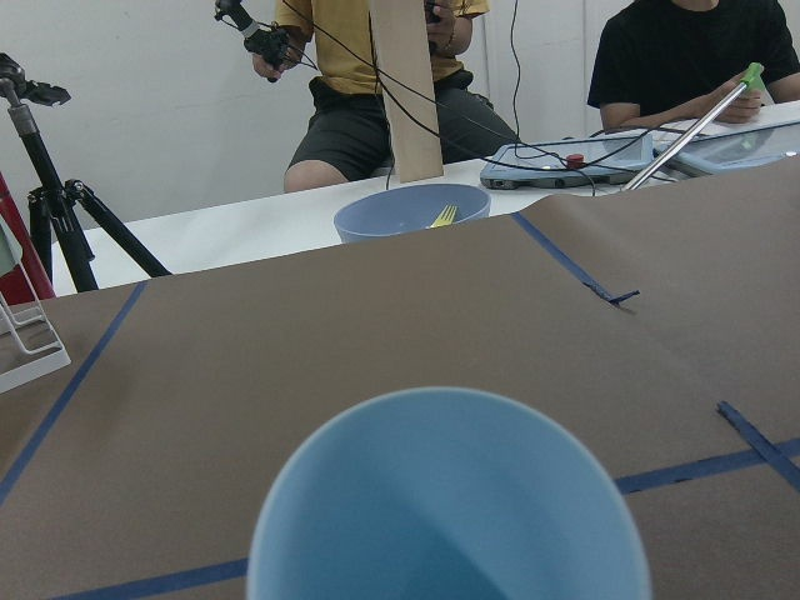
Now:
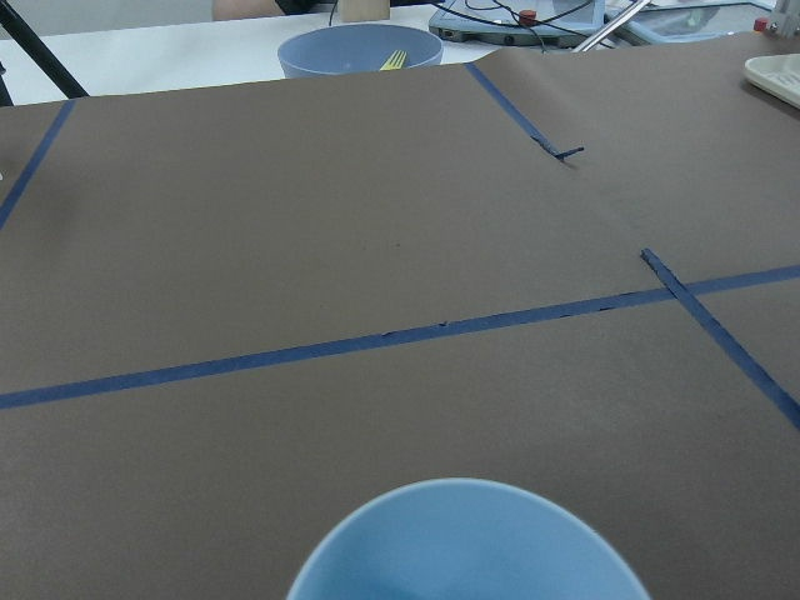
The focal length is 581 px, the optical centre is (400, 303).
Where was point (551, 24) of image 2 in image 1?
[600, 164]
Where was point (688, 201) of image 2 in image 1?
[765, 342]
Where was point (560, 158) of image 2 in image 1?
[615, 303]
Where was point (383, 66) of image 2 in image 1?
[434, 223]
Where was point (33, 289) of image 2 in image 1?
[77, 479]
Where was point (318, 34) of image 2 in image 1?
[371, 199]
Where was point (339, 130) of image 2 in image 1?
[387, 291]
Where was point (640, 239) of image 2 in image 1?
[714, 390]
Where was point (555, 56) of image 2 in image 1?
[602, 198]
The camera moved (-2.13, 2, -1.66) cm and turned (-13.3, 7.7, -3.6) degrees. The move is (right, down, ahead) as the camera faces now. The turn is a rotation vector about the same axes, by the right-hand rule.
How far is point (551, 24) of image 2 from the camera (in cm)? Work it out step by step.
Match in image 1: (600, 164)
Lens distortion: small
Without the rotation = (600, 164) rotated by (13.3, -7.7, 3.6) degrees = (542, 30)
Parallax in x = 542 − 551 = -9 px, too small to triangulate
Estimated depth ≈ 96.1 cm
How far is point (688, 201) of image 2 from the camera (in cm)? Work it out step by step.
Match in image 1: (765, 342)
Lens distortion: small
Without the rotation = (765, 342) rotated by (13.3, -7.7, 3.6) degrees = (667, 227)
Parallax in y = 227 − 201 = 26 px
Pixels from centre = 227 − 303 = -76 px
Depth = (focal length × move down − pixels from centre × move ahead) / parallax = (581 × 2 − (-76) × (-1.66)) / 26 = (1162 − 126.16) / 26 = 1035.84 / 26 = 39.8 cm
